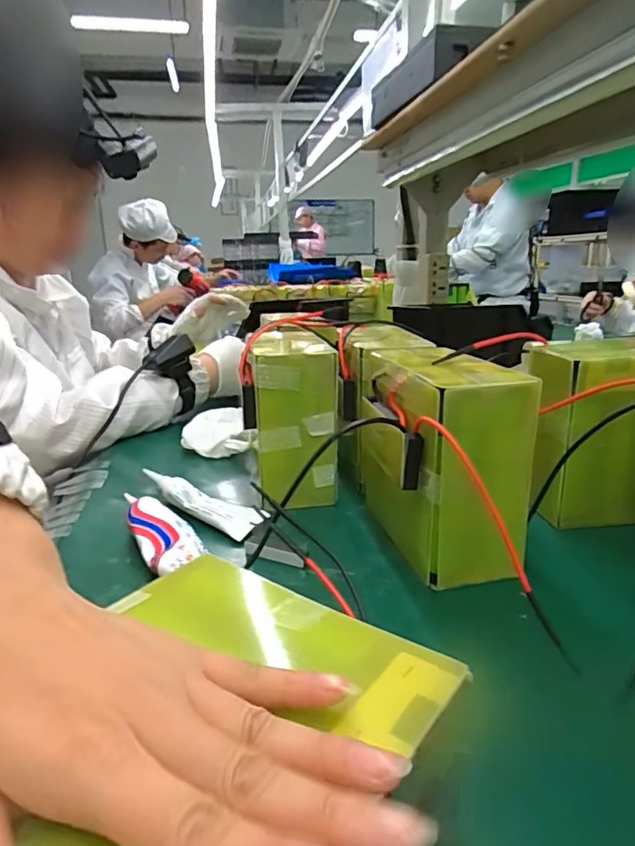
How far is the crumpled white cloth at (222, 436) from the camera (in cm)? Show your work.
Endpoints: (181, 432), (254, 432)
Actual span ≈ 9.0 cm
Span in the image = 254 - 181 = 73 px
Focal length ≈ 540 px
Distance from the camera = focal length × actual span / span in the image = 540 × 9.0 / 73 = 66.6 cm
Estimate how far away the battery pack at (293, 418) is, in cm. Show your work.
Endpoints: (291, 328), (303, 508)
Actual span ≈ 16.9 cm
Span in the image = √((303 - 291)² + (508 - 328)²) = 180 px
Distance from the camera = focal length × actual span / span in the image = 540 × 16.9 / 180 = 50.7 cm
